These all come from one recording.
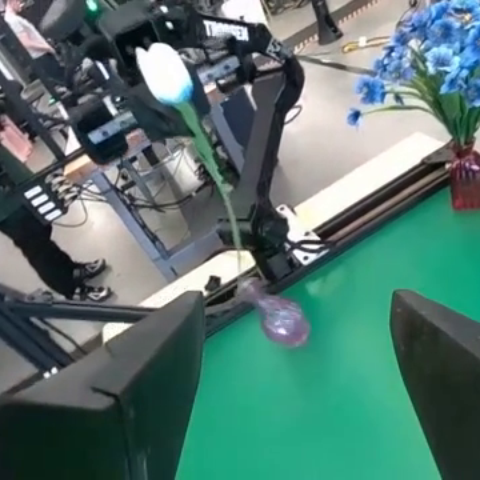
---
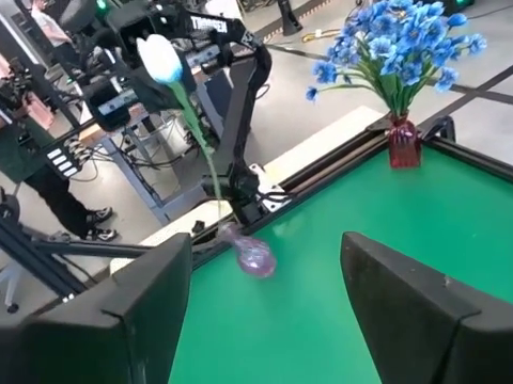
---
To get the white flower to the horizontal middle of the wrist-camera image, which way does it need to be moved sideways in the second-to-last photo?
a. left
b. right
b
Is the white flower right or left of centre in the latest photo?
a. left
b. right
a
